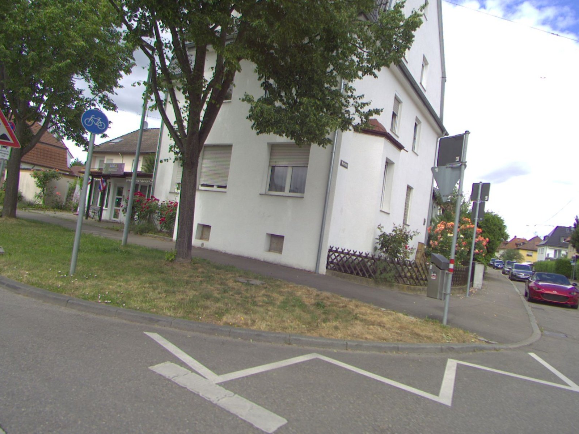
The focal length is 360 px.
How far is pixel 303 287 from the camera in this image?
8263 mm

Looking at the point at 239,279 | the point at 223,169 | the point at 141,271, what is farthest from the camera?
the point at 223,169

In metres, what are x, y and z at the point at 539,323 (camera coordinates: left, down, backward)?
(-6.78, 2.76, -9.20)

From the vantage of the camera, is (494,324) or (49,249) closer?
(494,324)

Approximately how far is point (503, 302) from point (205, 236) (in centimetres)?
1077

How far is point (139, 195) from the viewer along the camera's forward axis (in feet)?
54.8

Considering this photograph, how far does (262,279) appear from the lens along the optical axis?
28.4ft

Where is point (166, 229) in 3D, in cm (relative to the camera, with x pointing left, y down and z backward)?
(502, 50, -1504)

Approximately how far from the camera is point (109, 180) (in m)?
21.8

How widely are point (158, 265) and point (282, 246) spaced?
4301 mm

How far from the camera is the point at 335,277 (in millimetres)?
10331

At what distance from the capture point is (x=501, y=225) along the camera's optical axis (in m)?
23.1

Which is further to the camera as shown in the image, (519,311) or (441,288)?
(519,311)

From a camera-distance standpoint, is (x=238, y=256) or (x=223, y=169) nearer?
(x=238, y=256)

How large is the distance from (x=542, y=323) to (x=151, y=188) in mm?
17036

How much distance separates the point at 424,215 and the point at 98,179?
1912 centimetres

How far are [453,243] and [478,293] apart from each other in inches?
114

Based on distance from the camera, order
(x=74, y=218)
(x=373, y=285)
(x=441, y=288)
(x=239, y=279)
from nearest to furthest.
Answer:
(x=441, y=288) → (x=239, y=279) → (x=373, y=285) → (x=74, y=218)

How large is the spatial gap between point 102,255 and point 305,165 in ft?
20.6

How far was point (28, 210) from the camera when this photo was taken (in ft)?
72.6

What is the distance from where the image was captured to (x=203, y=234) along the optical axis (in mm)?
13865

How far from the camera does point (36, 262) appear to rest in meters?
7.07

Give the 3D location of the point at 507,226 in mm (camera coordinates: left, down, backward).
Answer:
(-15035, 661, -23748)
